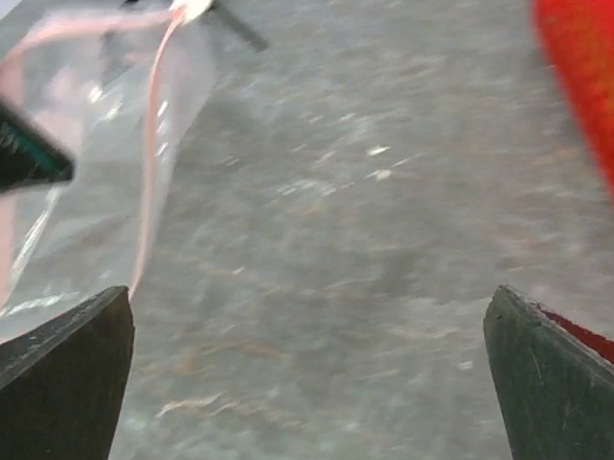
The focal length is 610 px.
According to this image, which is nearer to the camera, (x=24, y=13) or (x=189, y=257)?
(x=189, y=257)

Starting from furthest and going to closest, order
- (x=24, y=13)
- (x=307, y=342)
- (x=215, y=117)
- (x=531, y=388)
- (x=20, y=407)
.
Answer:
(x=24, y=13) → (x=215, y=117) → (x=307, y=342) → (x=531, y=388) → (x=20, y=407)

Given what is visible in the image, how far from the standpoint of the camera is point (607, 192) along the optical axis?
41.3cm

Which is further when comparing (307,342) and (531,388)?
(307,342)

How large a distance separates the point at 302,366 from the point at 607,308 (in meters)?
0.19

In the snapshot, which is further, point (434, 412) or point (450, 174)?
point (450, 174)

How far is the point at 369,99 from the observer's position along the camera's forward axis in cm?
50.8

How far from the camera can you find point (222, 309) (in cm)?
42.4

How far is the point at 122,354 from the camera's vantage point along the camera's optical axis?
5.51 inches

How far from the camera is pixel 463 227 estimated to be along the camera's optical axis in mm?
421

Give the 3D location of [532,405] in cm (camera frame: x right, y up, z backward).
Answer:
(4.3, -3.4, -11.6)

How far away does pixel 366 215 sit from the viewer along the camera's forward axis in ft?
1.46

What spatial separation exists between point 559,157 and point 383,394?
21.5 centimetres

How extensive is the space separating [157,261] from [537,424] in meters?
0.38

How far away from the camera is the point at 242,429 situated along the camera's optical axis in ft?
1.23

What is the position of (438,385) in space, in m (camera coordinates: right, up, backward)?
(0.079, -0.093, -0.365)

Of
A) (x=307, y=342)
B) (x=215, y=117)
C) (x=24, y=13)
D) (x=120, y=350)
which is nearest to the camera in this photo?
(x=120, y=350)

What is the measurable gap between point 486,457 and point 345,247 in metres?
0.17

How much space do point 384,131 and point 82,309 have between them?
1.271 feet

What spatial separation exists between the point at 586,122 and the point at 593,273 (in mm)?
110

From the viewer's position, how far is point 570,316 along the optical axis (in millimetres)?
371

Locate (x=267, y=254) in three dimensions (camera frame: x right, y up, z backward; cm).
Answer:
(-2.8, -1.8, -44.2)

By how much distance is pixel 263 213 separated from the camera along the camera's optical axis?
46.4 centimetres
